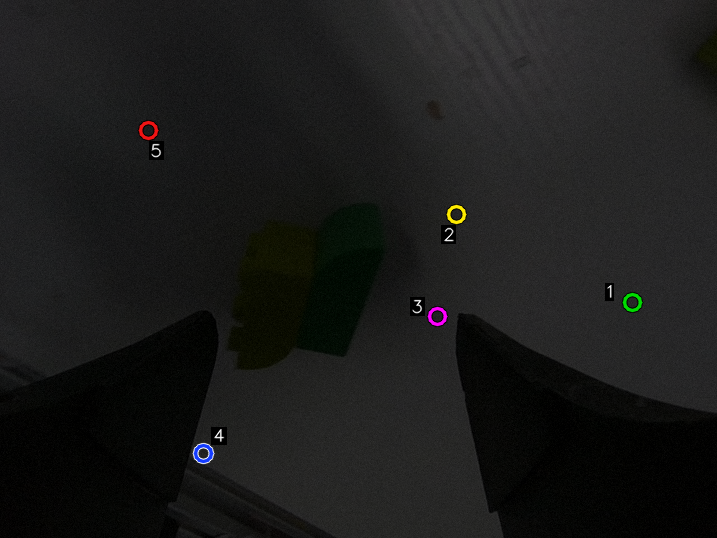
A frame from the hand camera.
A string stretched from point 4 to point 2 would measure 7.5 inches.
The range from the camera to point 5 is 5.7 inches.
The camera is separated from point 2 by 6.5 inches.
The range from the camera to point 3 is 7.6 inches.
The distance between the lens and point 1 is 7.6 inches.
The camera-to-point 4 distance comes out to 9.7 inches.
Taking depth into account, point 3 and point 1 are 3.4 inches apart.
